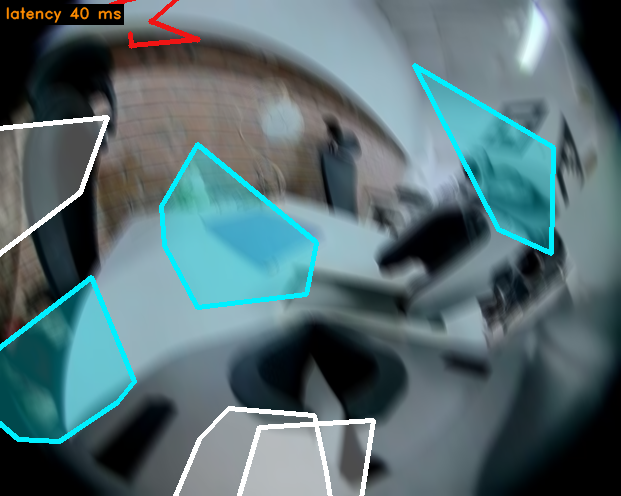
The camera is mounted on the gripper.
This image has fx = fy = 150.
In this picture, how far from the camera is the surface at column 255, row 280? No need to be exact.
160 millimetres
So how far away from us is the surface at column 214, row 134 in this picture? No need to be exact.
432 millimetres
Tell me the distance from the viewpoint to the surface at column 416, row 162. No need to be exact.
2177 millimetres
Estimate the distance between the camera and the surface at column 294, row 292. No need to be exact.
147 millimetres
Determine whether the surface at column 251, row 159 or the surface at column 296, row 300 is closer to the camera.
the surface at column 296, row 300
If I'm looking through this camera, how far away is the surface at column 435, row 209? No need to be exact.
115 millimetres
